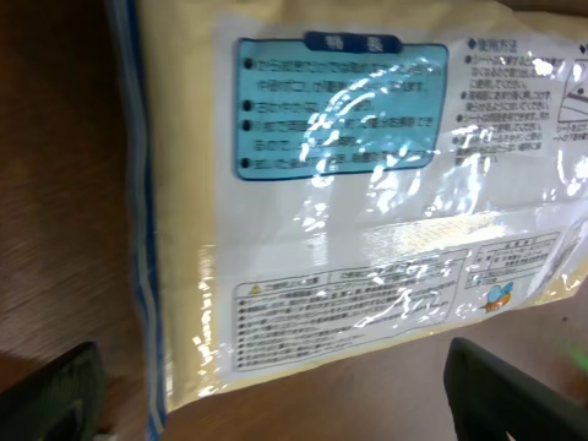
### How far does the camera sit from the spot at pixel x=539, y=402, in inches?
2.6in

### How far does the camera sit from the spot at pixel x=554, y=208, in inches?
6.0in

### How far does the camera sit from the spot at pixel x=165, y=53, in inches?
3.2in

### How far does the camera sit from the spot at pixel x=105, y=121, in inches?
4.1in

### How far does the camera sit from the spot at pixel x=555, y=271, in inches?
7.0in

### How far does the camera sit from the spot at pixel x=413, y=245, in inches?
5.1in

